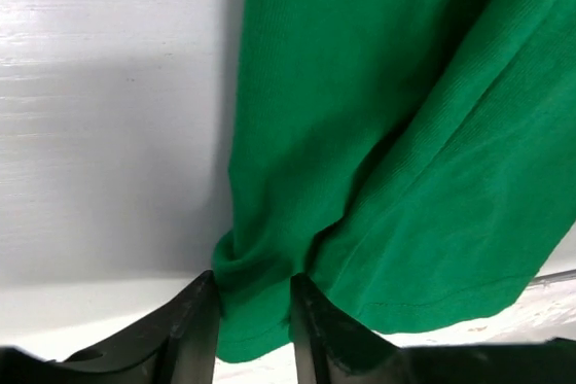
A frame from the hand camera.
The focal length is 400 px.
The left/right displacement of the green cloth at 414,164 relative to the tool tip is 0.043 m to the right.
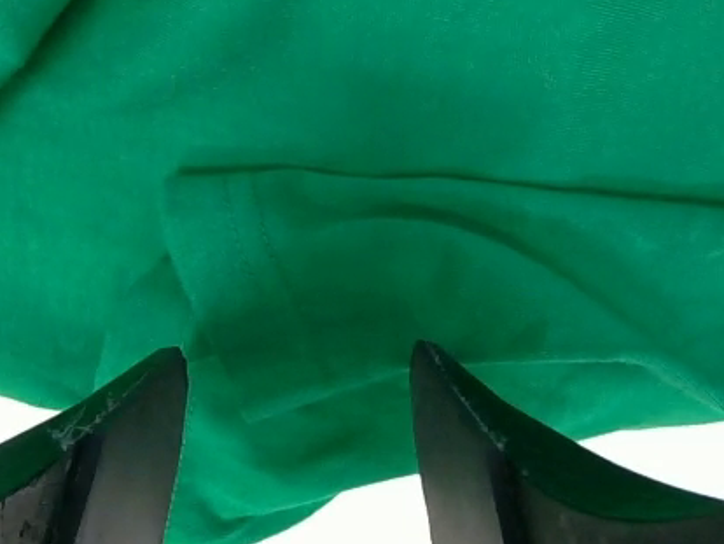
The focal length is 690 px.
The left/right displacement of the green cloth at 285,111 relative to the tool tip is 0.002 m to the left.
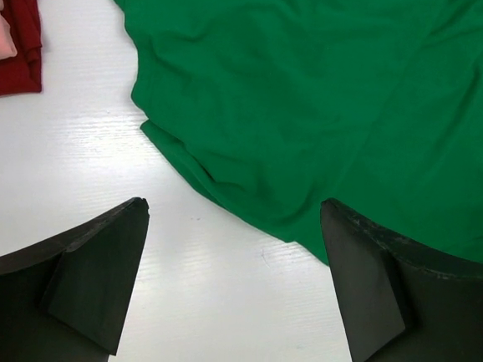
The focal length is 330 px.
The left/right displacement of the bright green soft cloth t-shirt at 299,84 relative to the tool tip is 0.063 m to the right.
